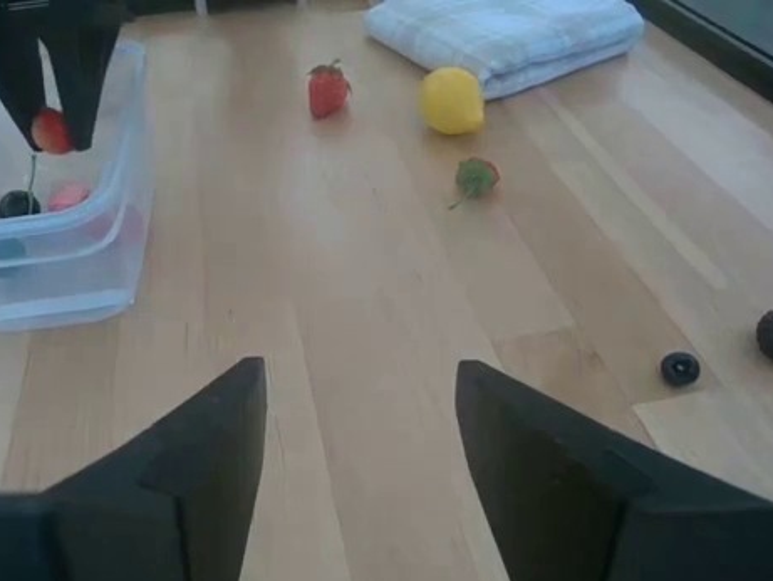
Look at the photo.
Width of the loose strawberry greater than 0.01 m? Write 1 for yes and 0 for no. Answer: 1
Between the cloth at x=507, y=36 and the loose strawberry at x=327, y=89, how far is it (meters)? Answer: 0.139 m
